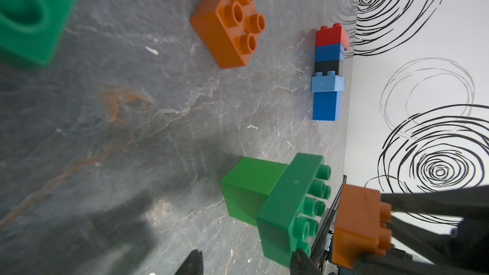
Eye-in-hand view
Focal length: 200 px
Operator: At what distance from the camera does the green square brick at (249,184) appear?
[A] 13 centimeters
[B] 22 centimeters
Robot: [A]
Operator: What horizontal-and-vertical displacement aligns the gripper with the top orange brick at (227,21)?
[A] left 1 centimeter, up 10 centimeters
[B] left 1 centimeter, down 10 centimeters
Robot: [A]
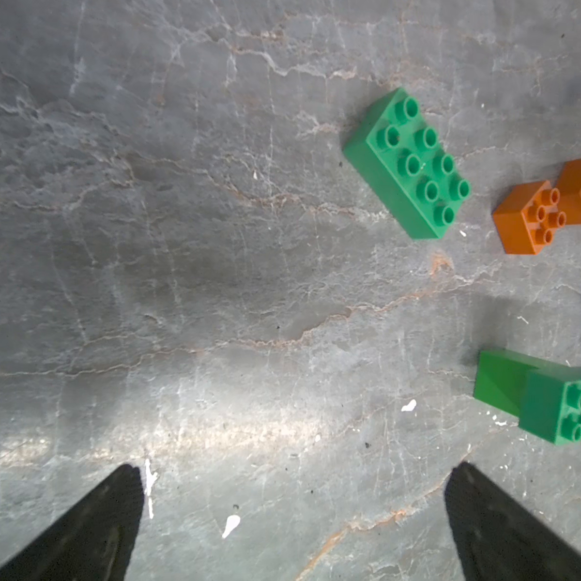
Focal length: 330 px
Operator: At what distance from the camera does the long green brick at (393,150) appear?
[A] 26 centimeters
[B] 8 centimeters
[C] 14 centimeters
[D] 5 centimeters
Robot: [C]
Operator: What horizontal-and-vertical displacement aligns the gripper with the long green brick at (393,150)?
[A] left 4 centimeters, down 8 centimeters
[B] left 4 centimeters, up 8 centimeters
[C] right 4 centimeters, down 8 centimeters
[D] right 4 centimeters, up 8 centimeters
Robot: [D]
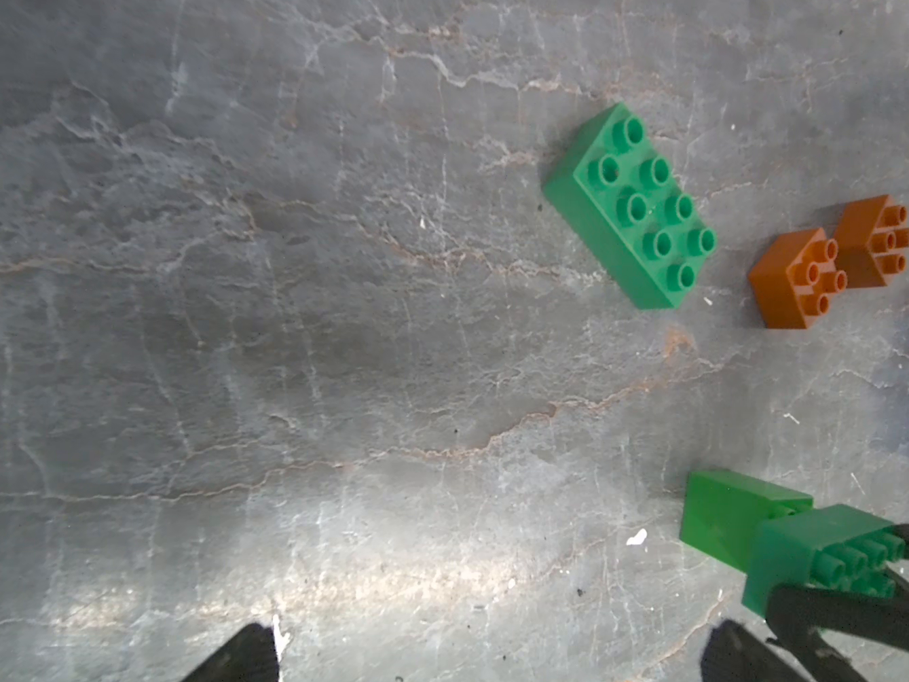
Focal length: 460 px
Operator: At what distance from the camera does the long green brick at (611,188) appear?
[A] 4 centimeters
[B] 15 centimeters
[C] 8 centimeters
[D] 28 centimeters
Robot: [B]
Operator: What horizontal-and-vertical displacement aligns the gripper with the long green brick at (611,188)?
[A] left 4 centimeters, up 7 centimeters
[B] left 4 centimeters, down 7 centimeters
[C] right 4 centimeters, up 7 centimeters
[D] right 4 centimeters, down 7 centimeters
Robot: [C]
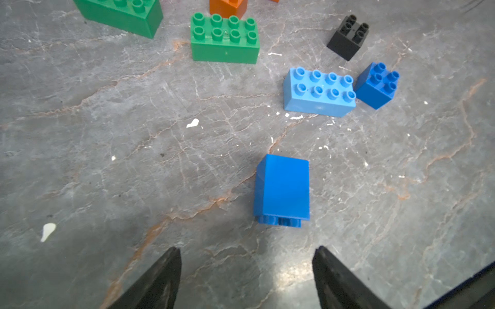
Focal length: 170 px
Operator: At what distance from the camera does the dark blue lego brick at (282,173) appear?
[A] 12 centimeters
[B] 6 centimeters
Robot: [A]
